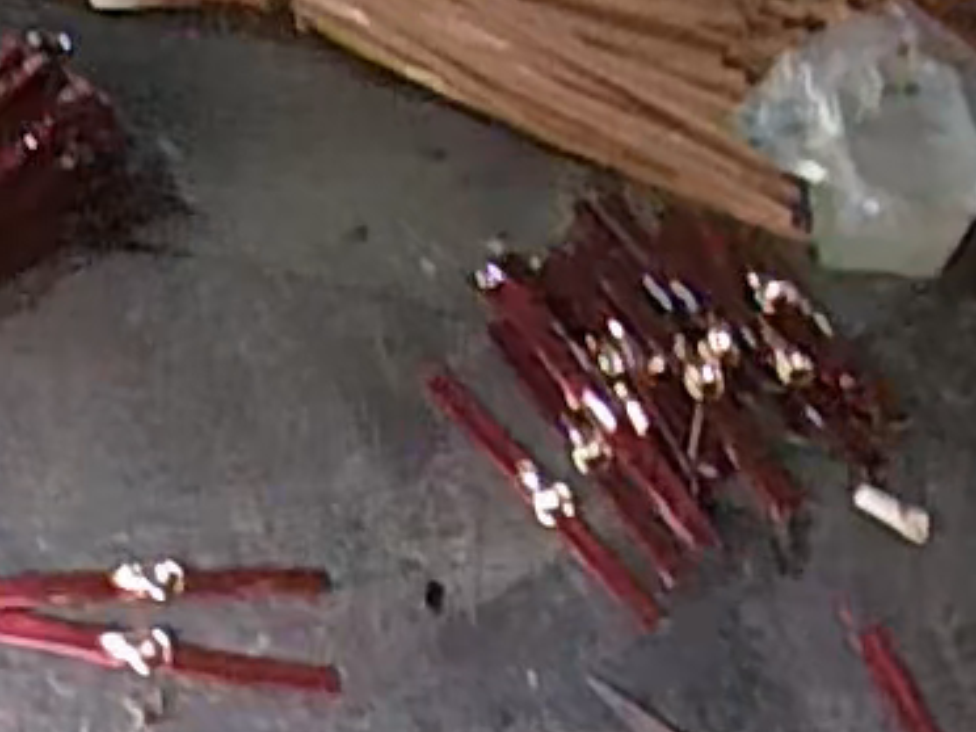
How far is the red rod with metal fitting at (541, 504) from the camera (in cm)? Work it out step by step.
Endpoints: (427, 377), (661, 613)
Physical span ~ 14.0 cm
Span in the image = sqrt((661 - 427)**2 + (613 - 377)**2) = 332 px
Focal length ~ 1560 px
Depth = focal length * physical span / span in the image = 1560 * 14.0 / 332 = 65.8 cm
